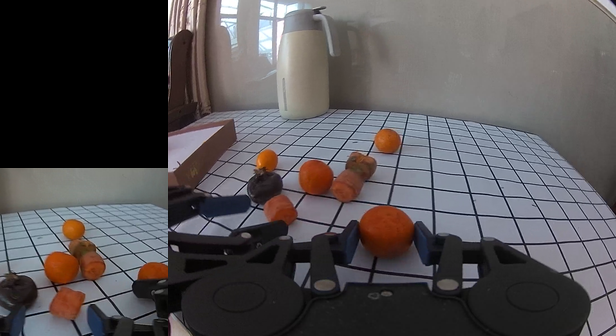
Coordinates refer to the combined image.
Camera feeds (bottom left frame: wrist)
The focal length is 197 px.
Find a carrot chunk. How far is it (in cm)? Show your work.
Position in the image: (67, 307)
Opposite edges: (62, 318), (71, 289)
Size in the image = sqrt((71 - 62)^2 + (318 - 289)^2) = 30 px
Actual size ≈ 2.7 cm
Distance = focal length * actual size / size in the image = 197 * 2.7 / 30 = 17.7 cm
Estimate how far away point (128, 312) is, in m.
0.183
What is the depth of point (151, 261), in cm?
27.6
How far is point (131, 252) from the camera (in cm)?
30.4
